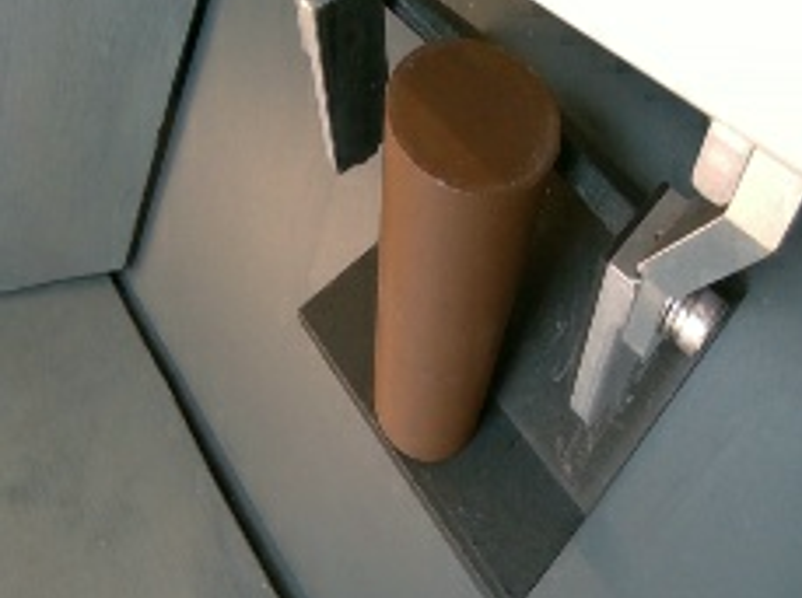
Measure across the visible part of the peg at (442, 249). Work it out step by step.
Physical size ≈ 3.7 cm
Endpoints: (378, 246), (525, 253)
Size in pixels = √((525 - 378)² + (253 - 246)²) = 147 px
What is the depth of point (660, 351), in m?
0.176
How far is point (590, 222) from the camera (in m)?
0.184
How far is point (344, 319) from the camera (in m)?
0.219
